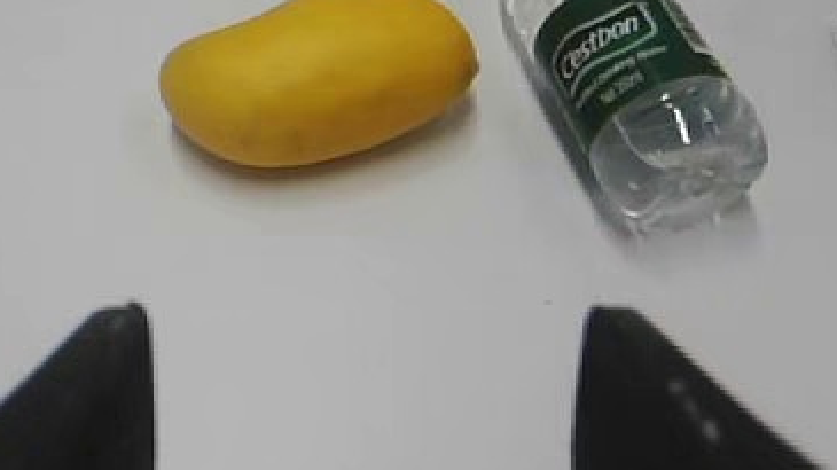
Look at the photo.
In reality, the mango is 6.2 cm wide.
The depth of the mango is 40.2 cm.
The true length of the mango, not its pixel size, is 11.3 cm.
